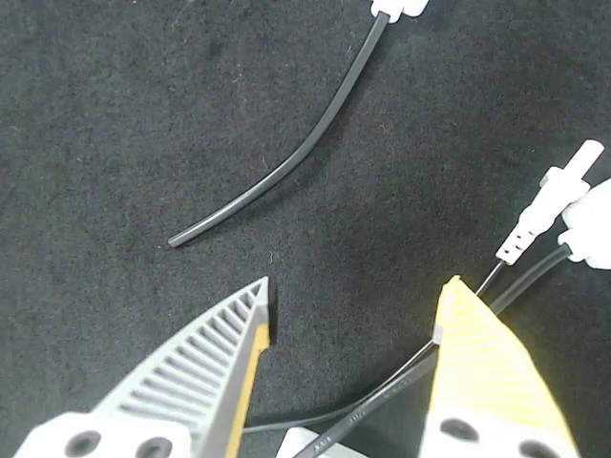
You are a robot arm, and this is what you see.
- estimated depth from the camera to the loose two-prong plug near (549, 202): 6 inches
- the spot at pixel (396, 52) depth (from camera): 7 inches
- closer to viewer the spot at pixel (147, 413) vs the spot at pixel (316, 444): The spot at pixel (147, 413)
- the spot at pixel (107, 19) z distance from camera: 7 inches
